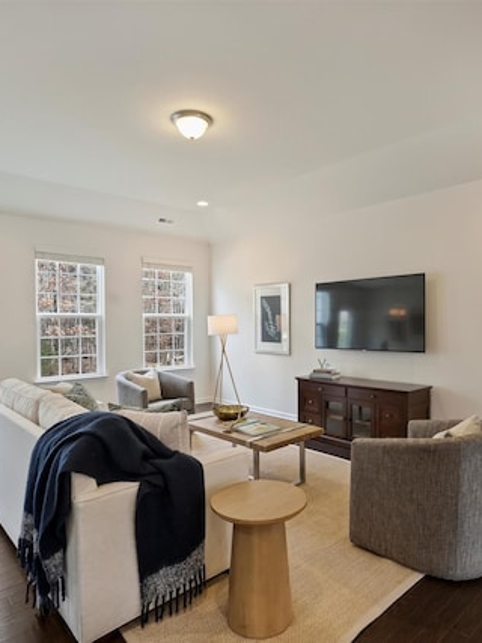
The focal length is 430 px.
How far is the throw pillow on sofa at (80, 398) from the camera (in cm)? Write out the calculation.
Opposite edges: (68, 389), (98, 408)
Physical size ≈ 28.7 cm
Size in pixels = sqrt((98 - 68)^2 + (408 - 389)^2) = 36 px
Depth = focal length * physical size / size in pixels = 430 * 28.7 / 36 = 342.8 cm
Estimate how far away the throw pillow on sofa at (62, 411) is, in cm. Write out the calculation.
Opposite edges: (39, 426), (84, 407)
Physical size ≈ 28.1 cm
Size in pixels = sqrt((84 - 39)^2 + (426 - 407)^2) = 49 px
Depth = focal length * physical size / size in pixels = 430 * 28.1 / 49 = 246.6 cm
